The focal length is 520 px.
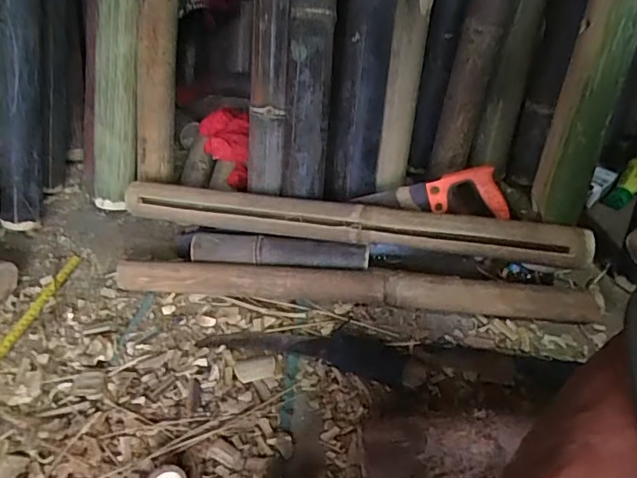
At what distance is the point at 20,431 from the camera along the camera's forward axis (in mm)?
595

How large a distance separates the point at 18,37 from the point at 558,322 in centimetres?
88.0

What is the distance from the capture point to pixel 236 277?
71.4 cm

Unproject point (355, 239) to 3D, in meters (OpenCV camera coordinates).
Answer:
(0.052, 0.001, 0.723)

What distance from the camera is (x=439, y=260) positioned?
0.765 meters

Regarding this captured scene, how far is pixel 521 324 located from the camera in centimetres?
68.4

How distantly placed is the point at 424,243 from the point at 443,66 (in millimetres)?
314

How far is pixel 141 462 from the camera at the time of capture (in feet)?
1.861

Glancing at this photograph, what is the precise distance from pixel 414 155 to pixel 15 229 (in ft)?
2.299

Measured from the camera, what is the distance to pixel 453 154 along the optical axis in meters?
0.853

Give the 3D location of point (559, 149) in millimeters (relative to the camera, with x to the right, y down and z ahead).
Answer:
(314, -116, 685)

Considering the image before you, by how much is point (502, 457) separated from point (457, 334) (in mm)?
194

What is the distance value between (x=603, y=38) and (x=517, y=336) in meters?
0.371

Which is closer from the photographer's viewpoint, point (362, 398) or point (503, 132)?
point (362, 398)

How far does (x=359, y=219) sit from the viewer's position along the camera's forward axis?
2.321ft

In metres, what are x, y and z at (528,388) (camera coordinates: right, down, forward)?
(0.244, 0.174, 0.612)

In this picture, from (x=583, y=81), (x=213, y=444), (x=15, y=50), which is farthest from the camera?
(x=15, y=50)

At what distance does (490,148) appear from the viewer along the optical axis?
2.872 feet

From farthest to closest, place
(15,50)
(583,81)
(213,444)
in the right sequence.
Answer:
(15,50) > (583,81) > (213,444)

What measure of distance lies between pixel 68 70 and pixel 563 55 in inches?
33.72

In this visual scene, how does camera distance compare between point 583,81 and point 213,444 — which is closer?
point 213,444

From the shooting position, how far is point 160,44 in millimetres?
805
